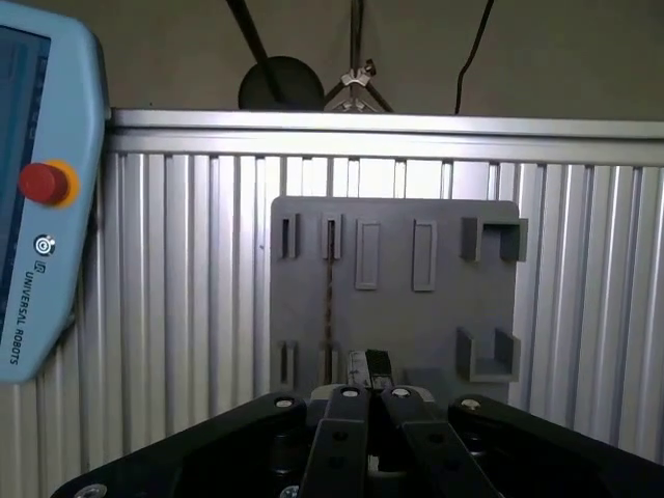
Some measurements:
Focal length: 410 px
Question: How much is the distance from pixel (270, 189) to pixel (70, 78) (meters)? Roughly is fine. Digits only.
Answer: 0.17

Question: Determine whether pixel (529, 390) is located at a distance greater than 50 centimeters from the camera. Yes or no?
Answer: No.

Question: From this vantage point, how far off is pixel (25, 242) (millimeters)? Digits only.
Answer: 318

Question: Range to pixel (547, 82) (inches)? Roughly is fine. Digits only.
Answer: 42

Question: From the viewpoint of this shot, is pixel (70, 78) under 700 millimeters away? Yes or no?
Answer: Yes.

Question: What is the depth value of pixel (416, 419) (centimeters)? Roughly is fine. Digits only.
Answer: 10

